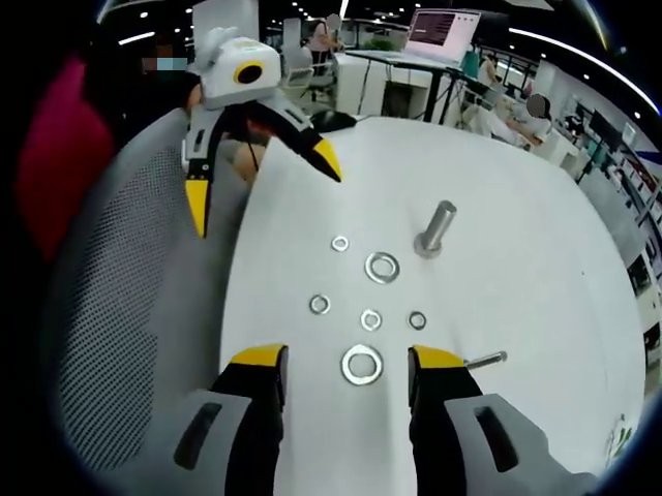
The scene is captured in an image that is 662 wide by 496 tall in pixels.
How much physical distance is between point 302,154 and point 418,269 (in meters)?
0.173

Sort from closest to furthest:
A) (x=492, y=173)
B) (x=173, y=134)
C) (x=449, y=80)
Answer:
(x=173, y=134)
(x=492, y=173)
(x=449, y=80)

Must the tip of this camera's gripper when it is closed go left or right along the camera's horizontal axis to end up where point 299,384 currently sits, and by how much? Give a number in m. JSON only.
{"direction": "left", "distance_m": 0.036}

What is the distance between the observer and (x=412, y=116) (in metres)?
1.764

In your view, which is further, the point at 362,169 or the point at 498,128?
the point at 498,128

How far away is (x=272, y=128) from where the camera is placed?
205 millimetres

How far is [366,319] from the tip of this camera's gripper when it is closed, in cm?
6.8

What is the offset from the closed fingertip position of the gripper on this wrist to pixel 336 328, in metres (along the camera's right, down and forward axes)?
(-0.006, 0.004, 0.060)

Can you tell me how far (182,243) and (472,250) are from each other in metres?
0.329

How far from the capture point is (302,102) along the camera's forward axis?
6.819 feet

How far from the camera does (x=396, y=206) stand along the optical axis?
27.5 centimetres

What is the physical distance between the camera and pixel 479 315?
19.0 centimetres

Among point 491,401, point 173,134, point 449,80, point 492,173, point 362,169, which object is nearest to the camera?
point 491,401

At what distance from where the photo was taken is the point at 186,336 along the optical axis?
0.536 ft

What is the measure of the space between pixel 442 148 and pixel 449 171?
0.093 m

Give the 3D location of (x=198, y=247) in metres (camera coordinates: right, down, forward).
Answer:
(-0.150, -0.006, 0.201)

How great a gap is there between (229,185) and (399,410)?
1.022 feet

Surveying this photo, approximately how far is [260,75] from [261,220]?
168 mm

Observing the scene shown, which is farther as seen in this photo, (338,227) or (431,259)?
(338,227)

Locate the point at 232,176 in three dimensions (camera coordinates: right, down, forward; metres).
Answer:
(-0.143, -0.103, 0.257)

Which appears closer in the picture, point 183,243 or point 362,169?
point 183,243

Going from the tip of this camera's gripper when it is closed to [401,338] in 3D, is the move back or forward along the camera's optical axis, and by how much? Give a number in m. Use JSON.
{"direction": "forward", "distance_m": 0.054}

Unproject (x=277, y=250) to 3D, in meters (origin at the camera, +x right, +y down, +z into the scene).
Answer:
(-0.065, -0.003, 0.230)

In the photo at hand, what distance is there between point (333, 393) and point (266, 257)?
0.490 ft

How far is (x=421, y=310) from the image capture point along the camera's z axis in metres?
0.195

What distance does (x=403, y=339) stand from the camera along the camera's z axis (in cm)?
18.0

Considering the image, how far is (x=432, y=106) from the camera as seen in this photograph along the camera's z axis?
67.7 centimetres
